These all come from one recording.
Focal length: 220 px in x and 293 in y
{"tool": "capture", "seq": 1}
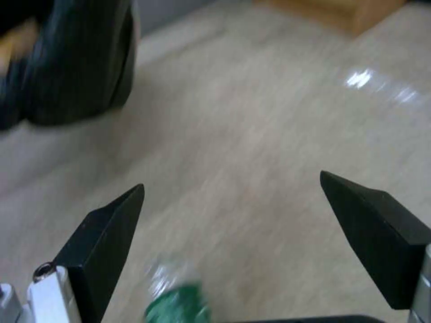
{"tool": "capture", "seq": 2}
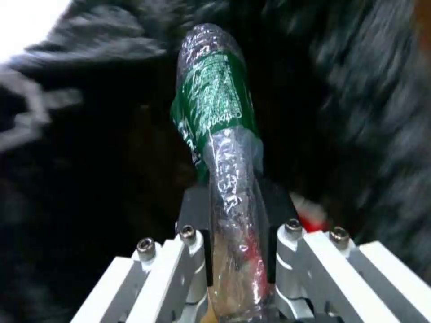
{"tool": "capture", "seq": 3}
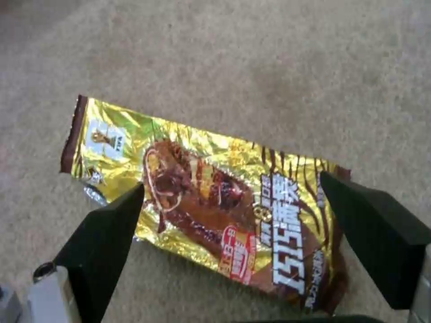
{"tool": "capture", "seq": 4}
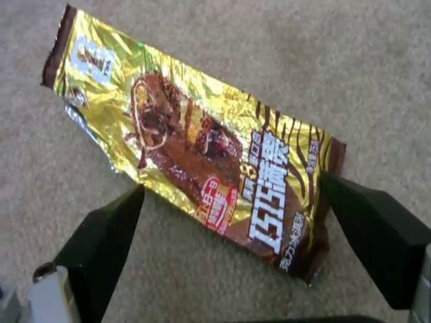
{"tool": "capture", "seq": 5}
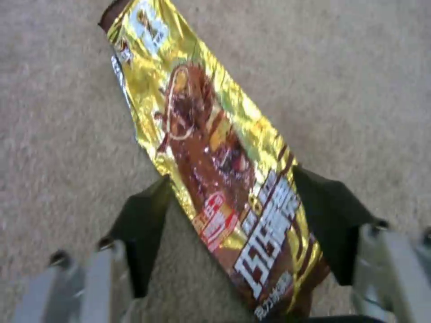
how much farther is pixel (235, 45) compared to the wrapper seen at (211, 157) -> 8.2 centimeters
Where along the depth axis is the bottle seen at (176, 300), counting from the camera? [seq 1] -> 19.4 centimeters
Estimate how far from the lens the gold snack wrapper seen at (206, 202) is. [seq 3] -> 14.9 centimeters
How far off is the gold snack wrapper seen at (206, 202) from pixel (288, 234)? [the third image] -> 5.4 centimeters
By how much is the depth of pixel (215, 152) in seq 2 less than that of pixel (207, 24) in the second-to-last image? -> 6.5 centimeters
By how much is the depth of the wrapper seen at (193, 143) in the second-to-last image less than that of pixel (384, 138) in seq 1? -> 23.0 centimeters
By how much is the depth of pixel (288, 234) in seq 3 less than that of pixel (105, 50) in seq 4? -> 2.5 centimeters
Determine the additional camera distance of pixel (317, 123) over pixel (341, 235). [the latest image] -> 10.7 centimeters
